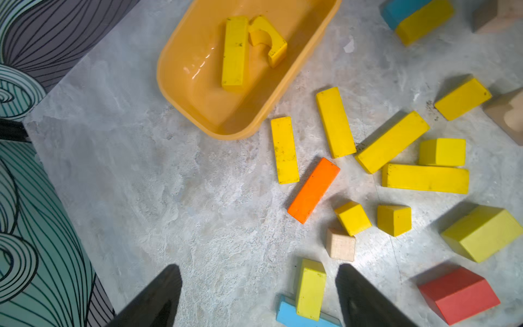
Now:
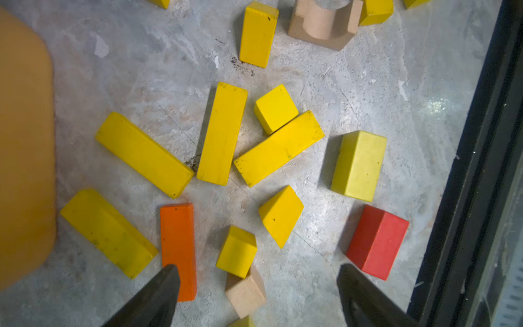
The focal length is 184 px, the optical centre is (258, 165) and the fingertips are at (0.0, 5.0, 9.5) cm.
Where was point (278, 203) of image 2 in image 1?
[395, 212]
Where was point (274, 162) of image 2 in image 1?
[415, 184]
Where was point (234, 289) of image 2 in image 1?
[339, 237]
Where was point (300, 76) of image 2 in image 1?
[472, 142]
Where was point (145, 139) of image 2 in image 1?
[343, 113]
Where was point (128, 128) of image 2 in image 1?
[338, 100]
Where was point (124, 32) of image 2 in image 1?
[369, 45]
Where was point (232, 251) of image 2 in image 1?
[355, 214]
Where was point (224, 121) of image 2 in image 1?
[399, 136]
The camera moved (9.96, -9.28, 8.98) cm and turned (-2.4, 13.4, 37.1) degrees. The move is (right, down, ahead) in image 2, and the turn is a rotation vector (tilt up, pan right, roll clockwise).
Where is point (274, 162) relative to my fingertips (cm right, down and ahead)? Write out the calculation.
Same point in image 1: (415, 184)
Lens distortion: small
With the camera's turn undone = (415, 184) rotated by (2.4, -13.4, -37.1) degrees = (336, 102)
Shift in x = 336 − 274 = 62 px
Pixels from centre = 336 − 258 = 78 px
Depth = (focal length × move right − pixels from centre × move ahead) / shift = (184 × 9.96 − 78 × 8.98) / 62 = (1832.64 − 700.44) / 62 = 1132.2 / 62 = 18.3 cm
Right of the camera = (x − centre x) × depth / focal length = (274 − 258) × 18.3 / 184 = 1.6 cm
Down from the camera = (y − centre y) × depth / focal length = (162 − 165) × 18.3 / 184 = -0.3 cm
From the fingertips = (right, down, depth) − fingertips = (1.6, -0.3, 18.3) − (0.0, 5.0, 9.5) = (1.6, -5.3, 8.8) cm
Is that point where the fingertips would close? no
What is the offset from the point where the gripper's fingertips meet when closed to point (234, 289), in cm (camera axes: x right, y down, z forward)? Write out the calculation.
Same point in image 1: (339, 237)
Lens distortion: small
With the camera's turn undone = (339, 237) rotated by (2.4, -13.4, -37.1) degrees = (315, 179)
Shift in y = 179 − 289 = -110 px
Pixels from centre = 179 − 165 = 14 px
Depth = (focal length × move down − pixels from centre × move ahead) / shift = (184 × (-9.28) − 14 × 8.98) / (-110) = (-1707.52 − 125.72) / (-110) = -1833.24 / (-110) = 16.7 cm
Right of the camera ≈ -2.2 cm
Down from the camera ≈ 10.5 cm
From the fingertips = (right, down, depth) − fingertips = (-2.2, 10.5, 16.7) − (0.0, 5.0, 9.5) = (-2.2, 5.5, 7.2) cm
Is that point where the fingertips would close? no
